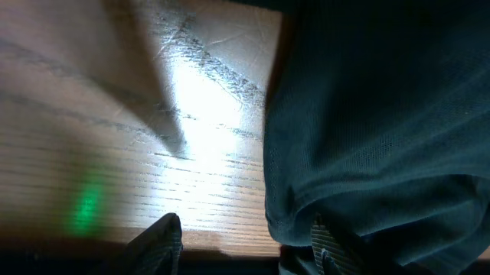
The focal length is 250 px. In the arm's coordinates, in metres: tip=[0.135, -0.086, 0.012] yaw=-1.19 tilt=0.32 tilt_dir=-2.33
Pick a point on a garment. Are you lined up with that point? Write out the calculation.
Garment: pixel (377, 140)
Spot straight below the gripper: (236, 170)
Gap right in the picture ≈ 0.055 m
Gap up in the picture ≈ 0.023 m
Picture right, in the arm's axes = (cos(yaw), sin(yaw)) = (cos(-1.19), sin(-1.19)) = (0.372, -0.928)
Picture up, in the arm's axes = (-sin(yaw), cos(yaw)) = (0.928, 0.372)
Move = gap right * picture right + gap up * picture up = 0.055 * (0.372, -0.928) + 0.023 * (0.928, 0.372) = (0.042, -0.042) m
Target = tip + move = (0.135, -0.086) + (0.042, -0.042) = (0.177, -0.128) m
Length of the move = sqrt(0.042^2 + (-0.042)^2) = 0.059 m
Lined up (within 0.02 m)? 0.059 >= 0.02, so no
